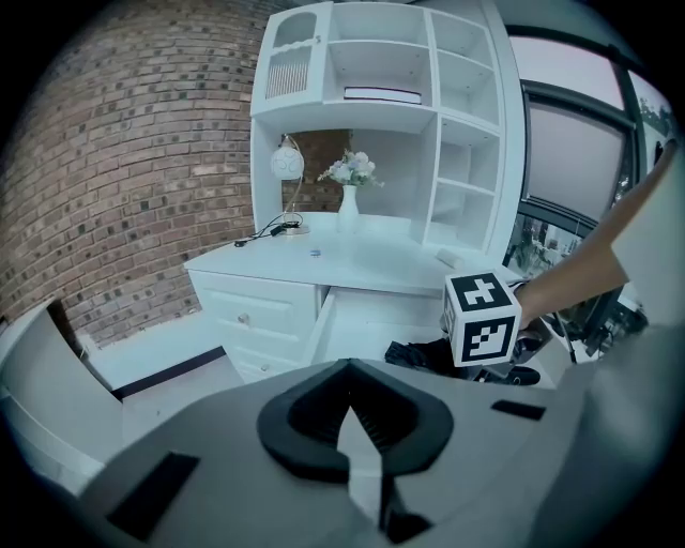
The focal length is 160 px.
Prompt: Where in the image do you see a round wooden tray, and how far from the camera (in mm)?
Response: This image doesn't seem to have a round wooden tray in it.

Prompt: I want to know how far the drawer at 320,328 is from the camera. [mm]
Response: That's 258 mm.

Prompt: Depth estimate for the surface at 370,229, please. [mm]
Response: The surface at 370,229 sits about 788 mm away.

